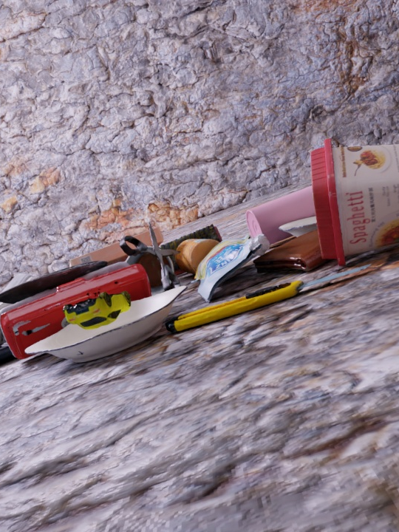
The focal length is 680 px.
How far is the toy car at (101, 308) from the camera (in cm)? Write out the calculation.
Opposite edges: (65, 321), (130, 299)
True size ≈ 7.3 cm
Size in the image = √((130 - 65)² + (321 - 299)²) = 69 px
Depth = focal length × true size / size in the image = 680 × 7.3 / 69 = 71.9 cm
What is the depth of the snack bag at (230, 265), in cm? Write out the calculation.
Opposite edges: (198, 292), (264, 234)
True size ≈ 11.6 cm
Size in the image = √((264 - 198)² + (292 - 234)²) = 88 px
Depth = focal length × true size / size in the image = 680 × 11.6 / 88 = 89.6 cm
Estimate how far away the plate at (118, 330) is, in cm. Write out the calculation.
Opposite edges: (26, 348), (182, 291)
True size ≈ 19.0 cm
Size in the image = √((182 - 26)² + (348 - 291)²) = 166 px
Depth = focal length × true size / size in the image = 680 × 19.0 / 166 = 77.8 cm
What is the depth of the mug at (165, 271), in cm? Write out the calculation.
Opposite edges: (132, 250), (177, 283)
True size ≈ 9.1 cm
Size in the image = √((177 - 132)² + (283 - 250)²) = 56 px
Depth = focal length × true size / size in the image = 680 × 9.1 / 56 = 110.5 cm
